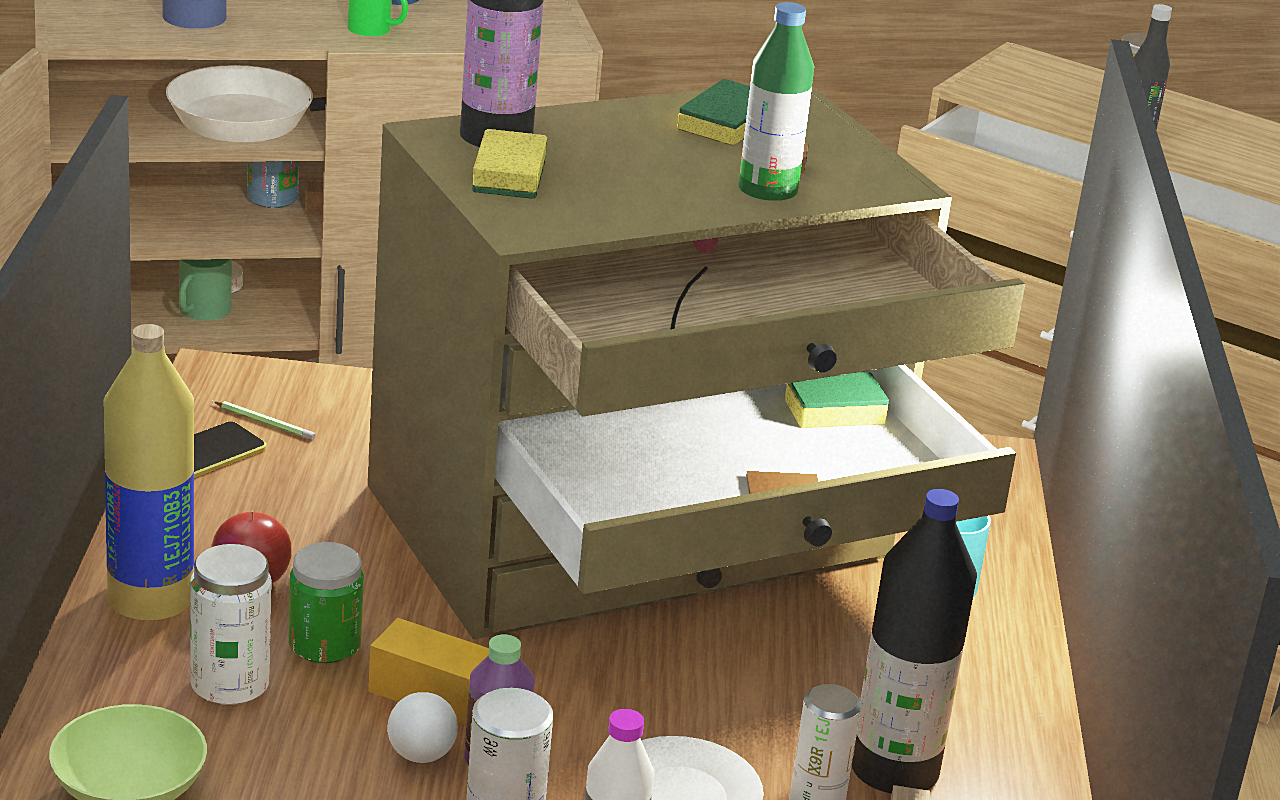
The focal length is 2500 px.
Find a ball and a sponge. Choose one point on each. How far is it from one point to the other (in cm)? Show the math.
Ball: at (422, 727), depth ≈ 234.4 cm
Sponge: at (509, 163), depth ≈ 246.6 cm
Difference in the image plane ≈ 54.6 cm
Depth difference = 246.6 - 234.4 = 12.2 cm
Straight-line distance = sqrt(difference in the image plane^2 + depth difference^2) = sqrt(54.6^2 + 12.2^2) = 55.9 cm
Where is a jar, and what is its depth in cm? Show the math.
Pixel: (325, 602)
Edges: (323, 662), (328, 542)
Apparent size = sqrt((328 - 323)^2 + (662 - 542)^2) = 120 px
True size ≈ 12.0 cm
Distance = focal length * true size / apparent size = 2500 * 12.0 / 120 = 250.0 cm
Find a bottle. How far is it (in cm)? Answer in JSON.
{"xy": [621, 762], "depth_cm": 216.0}
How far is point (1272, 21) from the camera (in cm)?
568.6
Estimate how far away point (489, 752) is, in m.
2.272
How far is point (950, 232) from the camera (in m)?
4.445
